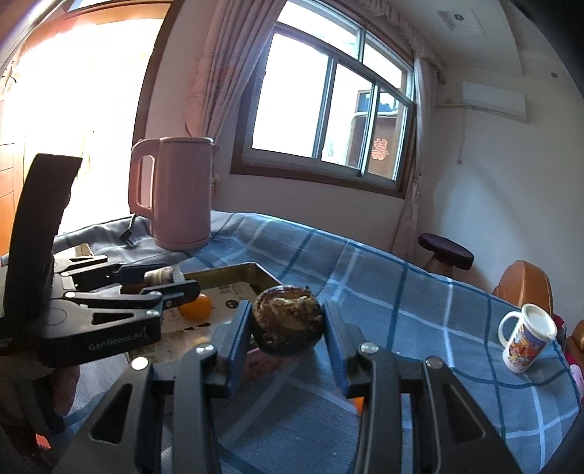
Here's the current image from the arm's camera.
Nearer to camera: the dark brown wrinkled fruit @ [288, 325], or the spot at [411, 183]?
The dark brown wrinkled fruit @ [288, 325].
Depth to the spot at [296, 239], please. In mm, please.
462 millimeters.
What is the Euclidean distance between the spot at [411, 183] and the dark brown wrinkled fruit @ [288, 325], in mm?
2518 millimeters.
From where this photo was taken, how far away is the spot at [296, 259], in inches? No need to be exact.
17 inches.
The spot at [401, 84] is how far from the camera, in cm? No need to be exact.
172 centimeters.
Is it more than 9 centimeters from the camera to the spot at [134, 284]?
Yep.
